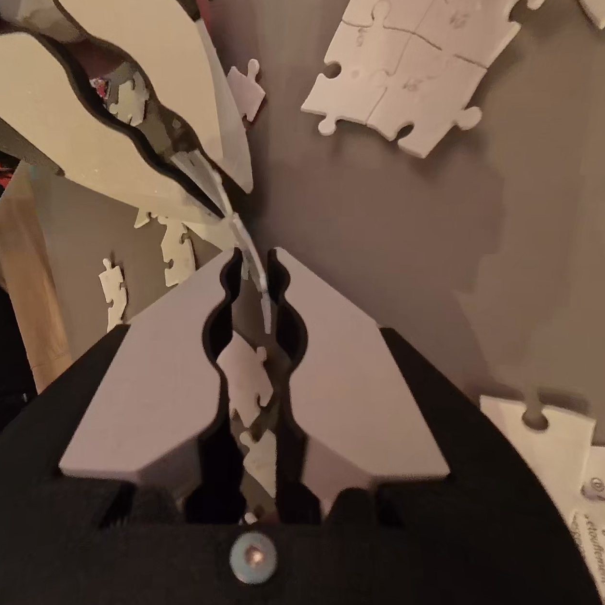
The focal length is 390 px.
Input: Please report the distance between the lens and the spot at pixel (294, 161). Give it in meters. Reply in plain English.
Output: Approximately 0.147 metres.
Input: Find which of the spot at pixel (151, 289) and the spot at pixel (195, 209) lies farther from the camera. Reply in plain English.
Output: The spot at pixel (151, 289) is further away.
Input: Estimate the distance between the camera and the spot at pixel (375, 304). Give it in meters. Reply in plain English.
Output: Around 0.131 metres.
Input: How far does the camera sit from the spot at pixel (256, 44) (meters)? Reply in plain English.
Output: Looks like 0.155 metres.
